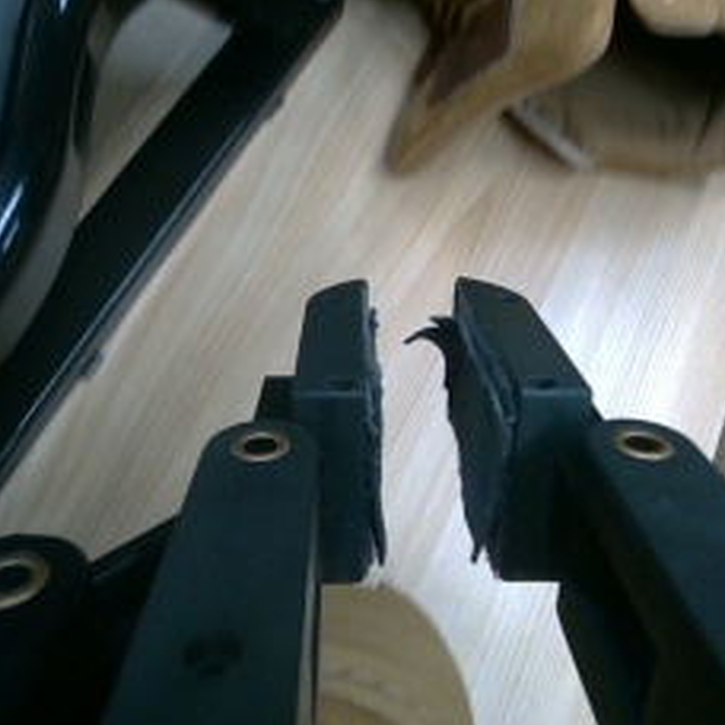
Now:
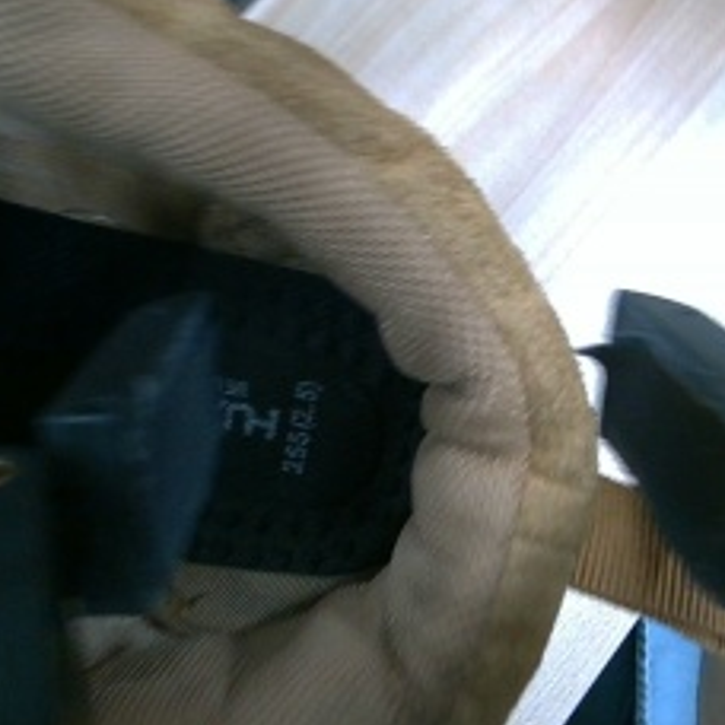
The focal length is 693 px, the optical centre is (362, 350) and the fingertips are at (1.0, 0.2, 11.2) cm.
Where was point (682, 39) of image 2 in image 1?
[516, 250]
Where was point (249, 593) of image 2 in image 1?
out of view
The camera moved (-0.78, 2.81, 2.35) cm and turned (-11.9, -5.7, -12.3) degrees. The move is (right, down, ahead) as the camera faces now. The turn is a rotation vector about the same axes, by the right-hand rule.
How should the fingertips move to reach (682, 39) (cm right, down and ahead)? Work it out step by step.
Same point in image 1: (516, 250)
Lens distortion: small
Without the rotation = (516, 250) rotated by (11.9, 5.7, 12.3) degrees = (635, 139)
Parallax in y = 139 - 39 = 100 px
Pixels from centre = 139 - 350 = -211 px
Depth = (focal length · move down - pixels from centre · move ahead) / parallax = (693 · 2.81 - (-211) · 2.35) / 100 = (1947.33 - (-495.85)) / 100 = 2443.18 / 100 = 24.4 cm
Right of the camera = (x - centre x) · depth / focal length = (682 - 362) · 24.4 / 693 = 11.3 cm
Down from the camera = (y - centre y) · depth / focal length = (39 - 350) · 24.4 / 693 = -11.0 cm
Offset = (right, down, depth) - fingertips = (11.3, -11.0, 24.4) - (1.0, 0.2, 11.2) = (10.3, -11.2, 13.2) cm
Is that point where the fingertips would close? no
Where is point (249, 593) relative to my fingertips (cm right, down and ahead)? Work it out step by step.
Same point in image 1: out of view, so can't triangulate
Depth ≈ 15.8 cm
Right of the camera = (x - centre x) · depth / focal length = (249 - 362) · 15.8 / 693 = -2.6 cm
Down from the camera = (y - centre y) · depth / focal length = (593 - 350) · 15.8 / 693 = 5.5 cm
Offset = (right, down, depth) - fingertips = (-2.6, 5.5, 15.8) - (1.0, 0.2, 11.2) = (-3.6, 5.3, 4.6) cm
Is that point where the fingertips would close? no
